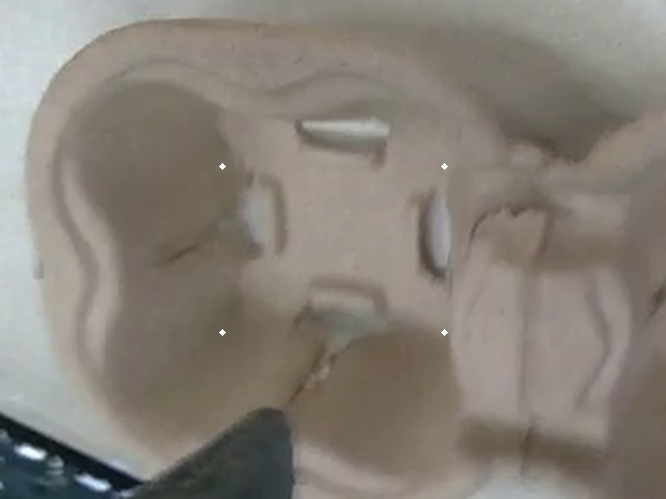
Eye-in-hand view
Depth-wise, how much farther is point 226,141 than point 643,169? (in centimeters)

7.5

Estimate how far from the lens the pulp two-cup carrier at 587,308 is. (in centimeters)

17.6

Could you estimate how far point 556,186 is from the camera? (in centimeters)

18.3

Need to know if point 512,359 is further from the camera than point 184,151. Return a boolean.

False

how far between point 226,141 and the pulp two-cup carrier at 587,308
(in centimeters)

10.8

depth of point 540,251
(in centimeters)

17.9

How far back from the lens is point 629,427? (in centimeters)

20.1

